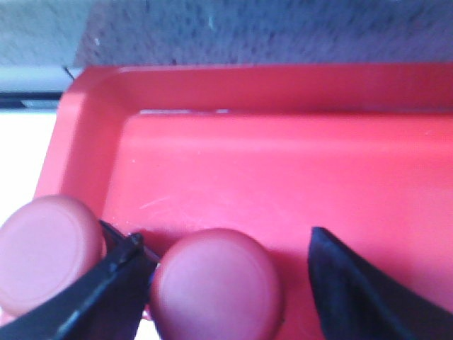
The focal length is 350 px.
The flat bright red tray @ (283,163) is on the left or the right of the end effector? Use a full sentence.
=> Horizontally, the flat bright red tray @ (283,163) is offset from the gripper to the right.
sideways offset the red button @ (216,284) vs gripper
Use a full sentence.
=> The side-to-side move that centers the gripper on the red button @ (216,284) is 5 mm to the left.
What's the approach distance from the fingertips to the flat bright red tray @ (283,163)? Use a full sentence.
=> Projected onto the approach axis, the distance from the fingertips to the flat bright red tray @ (283,163) comes to 79 mm.
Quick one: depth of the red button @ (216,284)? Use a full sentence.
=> In camera coordinates, the red button @ (216,284) has a depth of 94 mm.
